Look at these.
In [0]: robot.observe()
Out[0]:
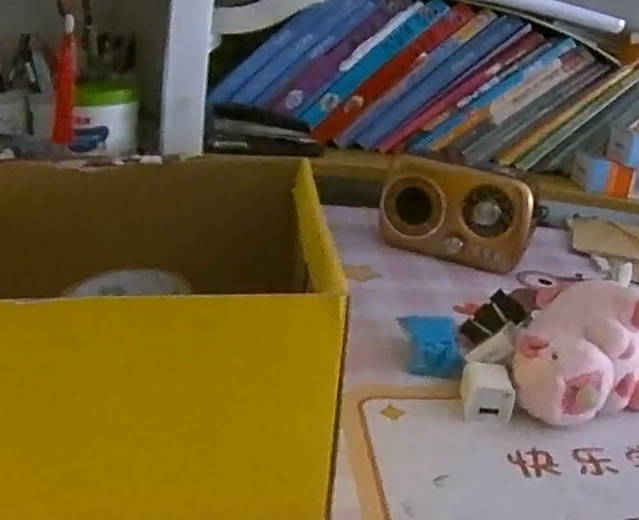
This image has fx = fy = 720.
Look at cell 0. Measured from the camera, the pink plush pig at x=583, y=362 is 38.6 centimetres away.
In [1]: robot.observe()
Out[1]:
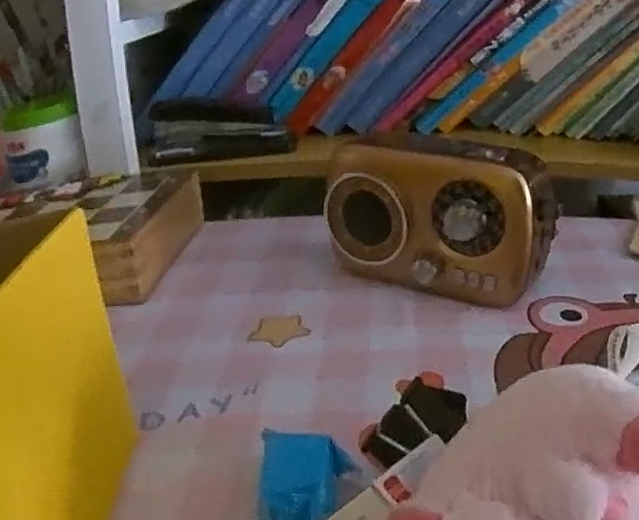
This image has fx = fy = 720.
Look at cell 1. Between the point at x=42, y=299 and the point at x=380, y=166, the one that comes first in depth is the point at x=42, y=299.
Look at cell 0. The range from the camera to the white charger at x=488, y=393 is 39.8 centimetres.
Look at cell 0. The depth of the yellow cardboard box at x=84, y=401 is 27.2 centimetres.
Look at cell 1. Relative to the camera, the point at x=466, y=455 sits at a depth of 21.8 centimetres.
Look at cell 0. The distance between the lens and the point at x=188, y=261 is 47.1 centimetres.
